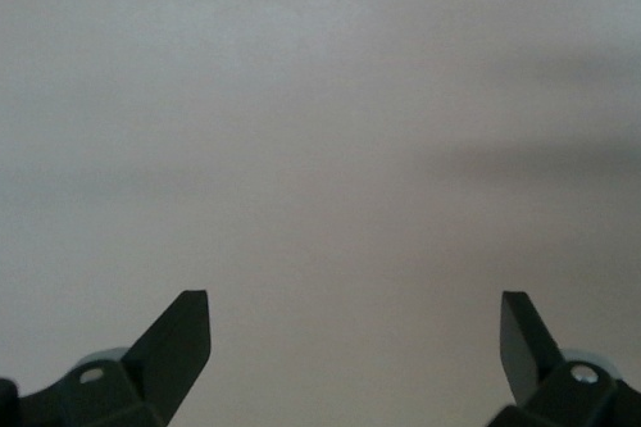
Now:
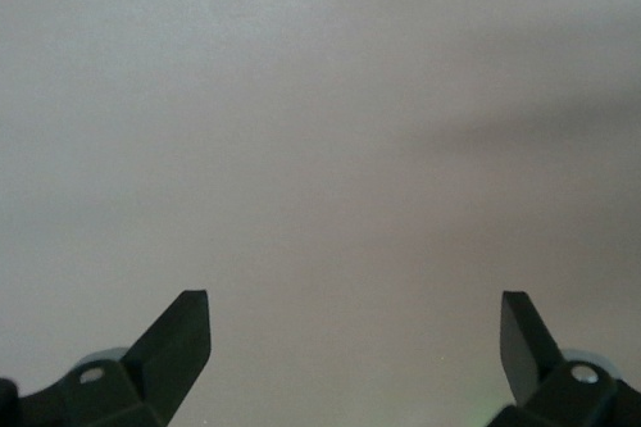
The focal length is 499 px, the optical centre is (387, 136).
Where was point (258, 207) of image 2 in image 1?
[261, 255]
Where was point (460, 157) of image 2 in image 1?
[480, 230]
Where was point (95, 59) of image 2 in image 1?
[113, 84]
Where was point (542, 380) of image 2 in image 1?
on the gripper
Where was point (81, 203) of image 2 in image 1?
[82, 227]
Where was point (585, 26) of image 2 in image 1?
[632, 108]
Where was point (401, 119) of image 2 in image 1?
[422, 184]
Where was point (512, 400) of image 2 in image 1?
on the gripper
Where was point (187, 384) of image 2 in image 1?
on the gripper
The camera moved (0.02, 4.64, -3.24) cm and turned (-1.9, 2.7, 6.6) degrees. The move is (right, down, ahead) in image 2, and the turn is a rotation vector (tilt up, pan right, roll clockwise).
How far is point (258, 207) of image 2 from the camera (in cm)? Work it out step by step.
Match in image 1: (261, 255)
Lens distortion: small
Corrected for the turn = (261, 255) rotated by (1.9, -2.7, -6.6) degrees = (251, 254)
Shift in y = 254 − 207 = 47 px
Pixels from centre = 254 − 136 = 118 px
Depth = (focal length × move down − pixels from centre × move ahead) ÷ shift = (499 × 4.64 − 118 × (-3.24)) ÷ 47 = (2315.36 − (-382.32)) ÷ 47 = 2697.68 ÷ 47 = 57.4 cm
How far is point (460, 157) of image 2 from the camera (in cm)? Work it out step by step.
Match in image 1: (480, 230)
Lens distortion: small
Corrected for the turn = (480, 230) rotated by (1.9, -2.7, -6.6) degrees = (465, 203)
Shift in y = 203 − 157 = 46 px
Pixels from centre = 203 − 136 = 67 px
Depth = (focal length × move down − pixels from centre × move ahead) ÷ shift = (499 × 4.64 − 67 × (-3.24)) ÷ 46 = (2315.36 − (-217.08)) ÷ 46 = 2532.44 ÷ 46 = 55.1 cm
